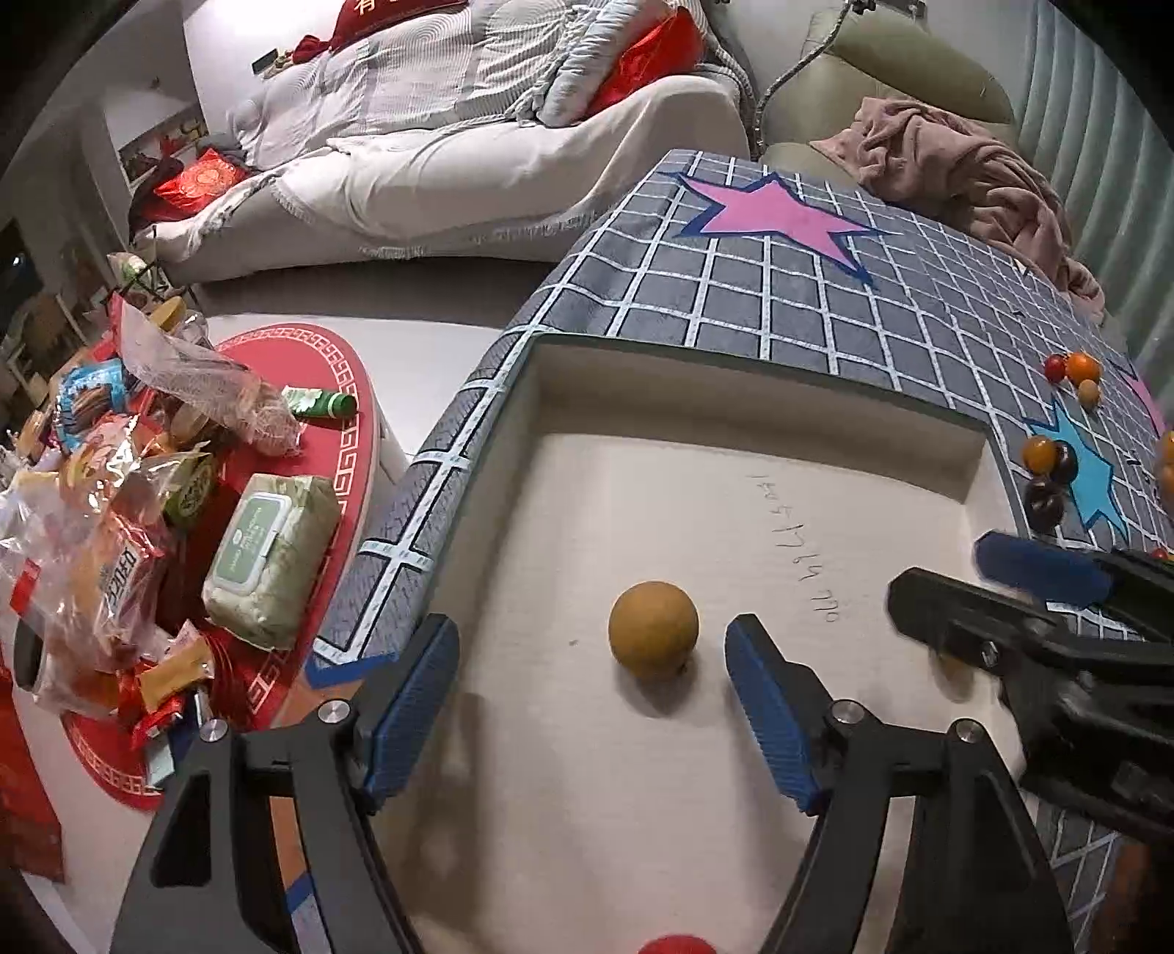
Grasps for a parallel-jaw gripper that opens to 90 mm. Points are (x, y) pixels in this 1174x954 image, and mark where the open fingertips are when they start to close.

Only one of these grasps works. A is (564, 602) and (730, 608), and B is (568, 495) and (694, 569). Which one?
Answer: A

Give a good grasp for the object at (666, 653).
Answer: [[575, 612], [723, 662]]

